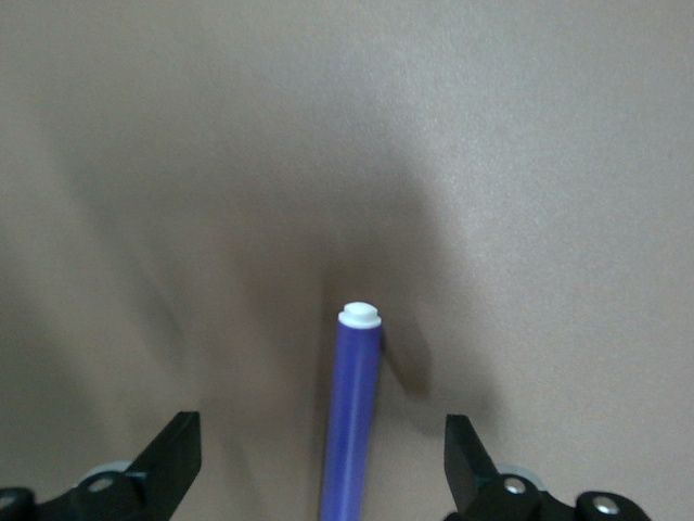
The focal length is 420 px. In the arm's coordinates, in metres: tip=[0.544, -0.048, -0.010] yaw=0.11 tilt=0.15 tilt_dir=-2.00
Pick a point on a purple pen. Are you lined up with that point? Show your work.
Purple pen: pixel (358, 344)
Where the gripper would land: (324, 424)
Offset right in the image ≈ 0.016 m
Offset up in the image ≈ 0.041 m
Image right, in the arm's axes = (cos(yaw), sin(yaw)) = (cos(0.11), sin(0.11)) = (0.994, 0.110)
Image up, in the arm's axes = (-sin(yaw), cos(yaw)) = (-0.110, 0.994)
Move = offset right × image right + offset up × image up = 0.016 × (0.994, 0.110) + 0.041 × (-0.110, 0.994) = (0.011, 0.043) m
New position = tip + move = (0.544, -0.048) + (0.011, 0.043) = (0.555, -0.005) m
Distance to move = √(0.011² + 0.043²) = 0.044 m
Lined up (within 0.02 m)? 0.044 ≥ 0.02, so no
